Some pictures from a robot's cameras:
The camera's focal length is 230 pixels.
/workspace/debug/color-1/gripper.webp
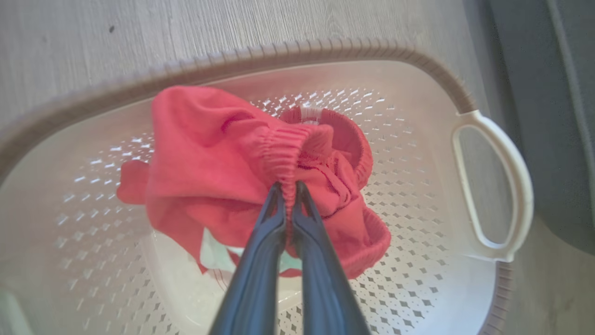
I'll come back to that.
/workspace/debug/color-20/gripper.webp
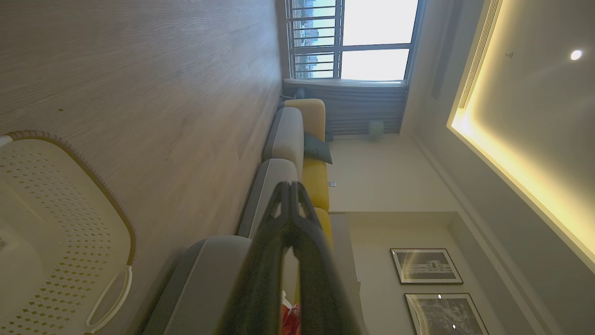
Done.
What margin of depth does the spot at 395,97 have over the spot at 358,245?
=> ~44.0 in
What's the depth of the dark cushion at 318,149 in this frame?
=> ~121.5 in
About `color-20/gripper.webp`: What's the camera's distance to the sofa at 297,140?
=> ~94.3 in
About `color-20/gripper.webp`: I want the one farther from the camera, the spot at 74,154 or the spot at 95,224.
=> the spot at 95,224
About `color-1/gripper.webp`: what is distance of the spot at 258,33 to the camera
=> ~11.7 in
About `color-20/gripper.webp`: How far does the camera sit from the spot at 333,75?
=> ~169.5 in
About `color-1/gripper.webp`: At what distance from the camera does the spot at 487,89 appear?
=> ~15.1 in
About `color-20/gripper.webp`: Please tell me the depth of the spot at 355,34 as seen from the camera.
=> ~158.4 in
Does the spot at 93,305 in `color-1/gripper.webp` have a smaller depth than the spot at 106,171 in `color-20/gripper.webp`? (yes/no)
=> yes
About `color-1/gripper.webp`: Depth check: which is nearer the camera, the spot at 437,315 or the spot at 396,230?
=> the spot at 437,315
